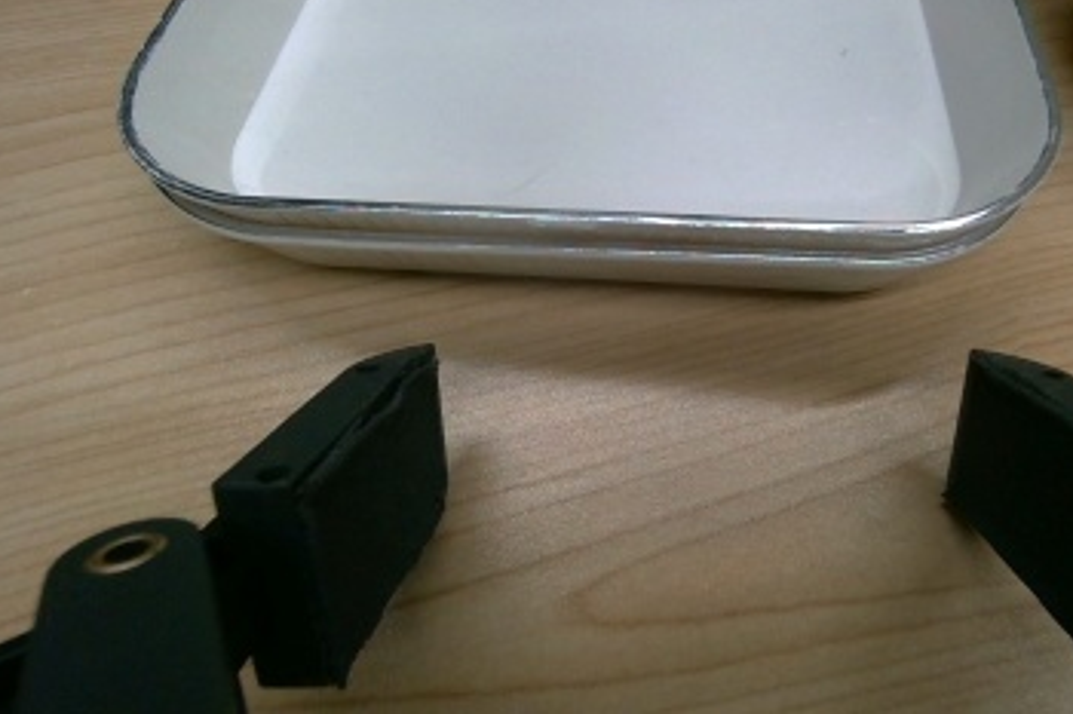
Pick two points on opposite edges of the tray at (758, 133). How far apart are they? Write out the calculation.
Physical size ≈ 14.5 cm
Edges: (124, 134), (1056, 134)
Apparent size = 1056 - 124 = 932 px
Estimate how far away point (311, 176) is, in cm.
12.5
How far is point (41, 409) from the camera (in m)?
0.11
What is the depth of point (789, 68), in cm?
13.8
